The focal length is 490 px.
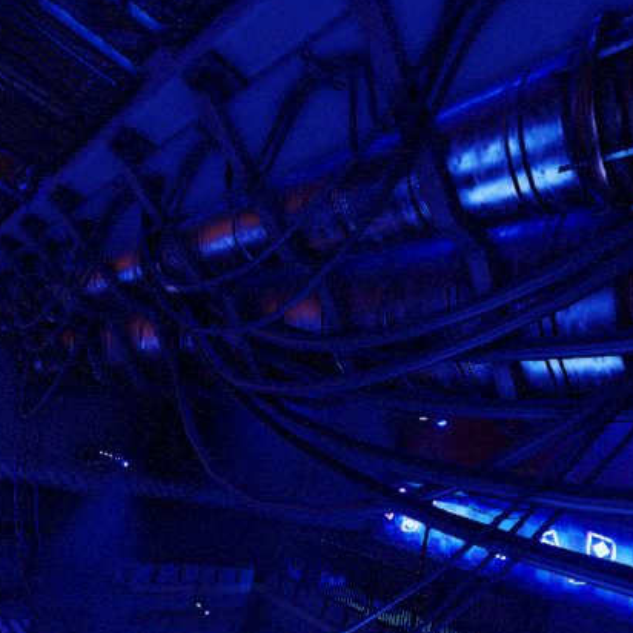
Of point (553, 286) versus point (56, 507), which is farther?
point (56, 507)

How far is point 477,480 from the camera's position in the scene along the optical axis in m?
2.92

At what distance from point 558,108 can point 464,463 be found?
22.0m

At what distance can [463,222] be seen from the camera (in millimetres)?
3182

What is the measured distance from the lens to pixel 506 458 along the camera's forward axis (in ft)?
9.99

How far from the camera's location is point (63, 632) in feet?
49.6

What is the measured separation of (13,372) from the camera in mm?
13412

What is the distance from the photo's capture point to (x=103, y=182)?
5858mm

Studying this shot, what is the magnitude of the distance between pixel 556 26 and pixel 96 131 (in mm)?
4429

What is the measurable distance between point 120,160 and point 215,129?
1479mm

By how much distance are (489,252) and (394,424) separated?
22.6 m

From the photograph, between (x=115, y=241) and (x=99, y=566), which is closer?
(x=115, y=241)

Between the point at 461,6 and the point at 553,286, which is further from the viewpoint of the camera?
the point at 553,286

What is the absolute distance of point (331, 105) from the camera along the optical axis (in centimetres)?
403

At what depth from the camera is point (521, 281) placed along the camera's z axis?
3300 mm

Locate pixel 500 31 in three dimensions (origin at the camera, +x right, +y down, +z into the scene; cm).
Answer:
(110, -170, 316)

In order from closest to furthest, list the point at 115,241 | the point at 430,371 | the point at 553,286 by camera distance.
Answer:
the point at 553,286 < the point at 430,371 < the point at 115,241

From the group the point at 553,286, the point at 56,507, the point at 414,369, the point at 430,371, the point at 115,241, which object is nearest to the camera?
the point at 553,286

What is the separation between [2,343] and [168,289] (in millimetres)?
10063

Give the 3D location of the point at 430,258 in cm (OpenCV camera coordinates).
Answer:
(96, -47, 424)

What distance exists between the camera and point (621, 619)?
51.4 ft

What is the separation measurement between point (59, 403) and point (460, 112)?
14377 millimetres

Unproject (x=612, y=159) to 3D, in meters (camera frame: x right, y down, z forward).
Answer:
(1.46, -0.76, 2.54)
